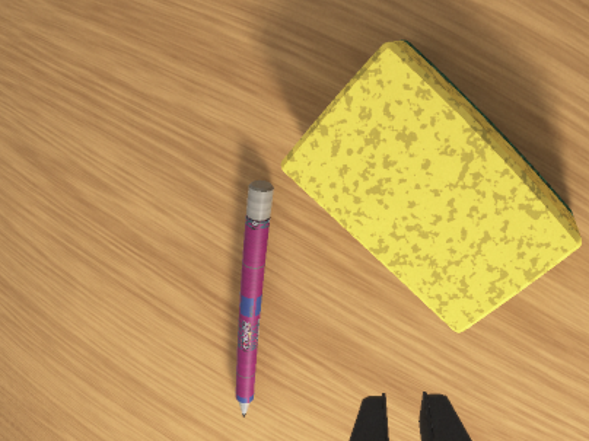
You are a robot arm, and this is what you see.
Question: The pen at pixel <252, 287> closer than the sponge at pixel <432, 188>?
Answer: no

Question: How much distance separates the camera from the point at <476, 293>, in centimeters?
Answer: The camera is separated from the point at <476, 293> by 15 centimeters.

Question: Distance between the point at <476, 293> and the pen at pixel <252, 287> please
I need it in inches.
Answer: The real-world distance between the point at <476, 293> and the pen at pixel <252, 287> is approximately 4 inches.

